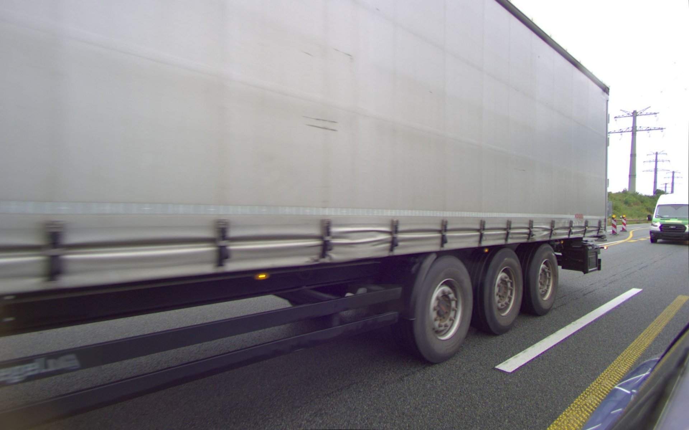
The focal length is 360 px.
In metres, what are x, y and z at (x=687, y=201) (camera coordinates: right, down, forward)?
(18.58, -0.48, 19.06)

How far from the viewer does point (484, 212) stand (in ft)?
12.6

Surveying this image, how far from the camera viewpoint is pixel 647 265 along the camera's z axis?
10.2 metres

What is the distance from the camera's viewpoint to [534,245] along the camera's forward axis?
4765 mm

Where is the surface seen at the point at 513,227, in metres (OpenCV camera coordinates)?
(2.12, 0.20, 4.34)

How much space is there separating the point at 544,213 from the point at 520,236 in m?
0.78

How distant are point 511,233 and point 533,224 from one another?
1.94ft

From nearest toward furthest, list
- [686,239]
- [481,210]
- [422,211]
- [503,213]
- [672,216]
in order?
[422,211] < [481,210] < [503,213] < [672,216] < [686,239]

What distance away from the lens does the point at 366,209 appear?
2.59 m

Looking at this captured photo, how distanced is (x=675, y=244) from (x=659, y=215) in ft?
8.16

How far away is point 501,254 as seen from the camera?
427 cm

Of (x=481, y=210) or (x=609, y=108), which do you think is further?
(x=609, y=108)

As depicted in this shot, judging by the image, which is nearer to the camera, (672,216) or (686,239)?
(672,216)

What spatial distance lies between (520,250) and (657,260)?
1001 centimetres

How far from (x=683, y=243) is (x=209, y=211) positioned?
952 inches

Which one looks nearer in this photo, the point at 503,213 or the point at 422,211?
the point at 422,211

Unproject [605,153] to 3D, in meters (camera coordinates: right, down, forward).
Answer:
(5.11, -1.06, 6.83)

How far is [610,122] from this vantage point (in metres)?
7.08

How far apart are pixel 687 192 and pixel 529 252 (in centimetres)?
2209

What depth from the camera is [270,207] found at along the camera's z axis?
7.01 ft

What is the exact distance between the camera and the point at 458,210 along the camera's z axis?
11.5ft

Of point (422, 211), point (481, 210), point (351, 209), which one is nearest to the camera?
point (351, 209)

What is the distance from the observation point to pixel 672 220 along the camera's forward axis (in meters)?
18.4
